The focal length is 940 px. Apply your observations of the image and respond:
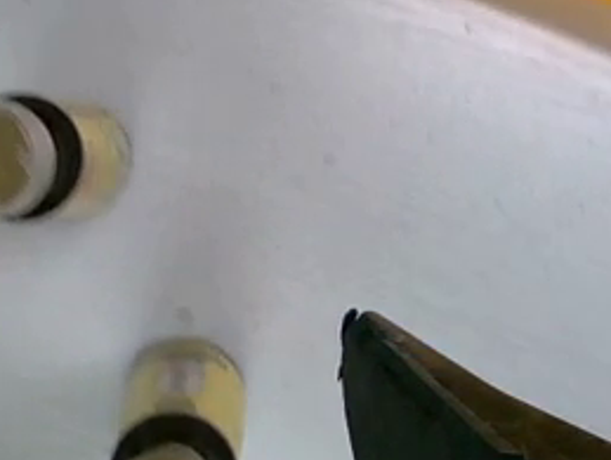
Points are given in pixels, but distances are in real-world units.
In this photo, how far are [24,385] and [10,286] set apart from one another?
0.131 ft

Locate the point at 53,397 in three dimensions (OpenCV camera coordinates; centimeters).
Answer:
(-10.0, 6.7, 36.0)

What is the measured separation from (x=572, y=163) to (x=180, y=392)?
178mm

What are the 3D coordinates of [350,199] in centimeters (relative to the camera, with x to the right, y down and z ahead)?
(1.6, -1.2, 36.4)

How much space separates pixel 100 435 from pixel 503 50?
21.4 cm

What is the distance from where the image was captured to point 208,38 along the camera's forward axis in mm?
356

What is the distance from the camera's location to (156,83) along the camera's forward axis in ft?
1.165

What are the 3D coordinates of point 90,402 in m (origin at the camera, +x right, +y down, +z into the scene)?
(-0.085, 0.068, 0.361)

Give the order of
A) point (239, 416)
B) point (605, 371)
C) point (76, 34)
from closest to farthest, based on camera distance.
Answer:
point (239, 416) → point (76, 34) → point (605, 371)

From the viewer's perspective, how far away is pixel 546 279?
0.372m

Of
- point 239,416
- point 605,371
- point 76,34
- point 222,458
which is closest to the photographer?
point 222,458

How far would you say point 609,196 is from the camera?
0.372 meters

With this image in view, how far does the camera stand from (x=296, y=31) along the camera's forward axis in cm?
35.8

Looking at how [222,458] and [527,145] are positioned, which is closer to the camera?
[222,458]

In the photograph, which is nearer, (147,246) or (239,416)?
(239,416)

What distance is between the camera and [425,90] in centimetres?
36.4

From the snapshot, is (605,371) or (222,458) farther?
(605,371)

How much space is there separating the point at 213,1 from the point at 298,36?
3.5 centimetres

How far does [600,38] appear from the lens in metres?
0.368

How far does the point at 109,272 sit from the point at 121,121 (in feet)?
0.194

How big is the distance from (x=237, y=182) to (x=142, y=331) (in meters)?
0.069

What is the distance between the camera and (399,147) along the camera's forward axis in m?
0.365

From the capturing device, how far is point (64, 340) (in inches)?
14.13
